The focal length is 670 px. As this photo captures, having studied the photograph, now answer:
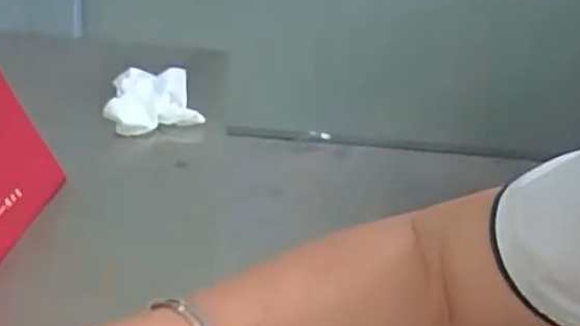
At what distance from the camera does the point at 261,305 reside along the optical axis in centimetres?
29.6

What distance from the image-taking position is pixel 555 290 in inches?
11.49

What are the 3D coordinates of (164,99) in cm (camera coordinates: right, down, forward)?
(-11.3, -5.5, 58.6)

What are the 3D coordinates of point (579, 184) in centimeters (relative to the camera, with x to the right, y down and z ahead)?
(10.9, 1.0, 29.3)

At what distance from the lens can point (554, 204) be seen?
0.30m

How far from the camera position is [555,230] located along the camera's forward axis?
28.9 centimetres

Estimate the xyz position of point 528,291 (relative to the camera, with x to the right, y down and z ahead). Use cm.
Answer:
(9.5, 5.4, 30.1)

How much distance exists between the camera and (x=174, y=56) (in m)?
0.78

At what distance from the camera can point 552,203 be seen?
0.974 ft

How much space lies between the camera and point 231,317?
286 millimetres

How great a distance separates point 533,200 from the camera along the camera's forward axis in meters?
0.30

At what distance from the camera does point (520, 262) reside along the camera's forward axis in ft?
0.98
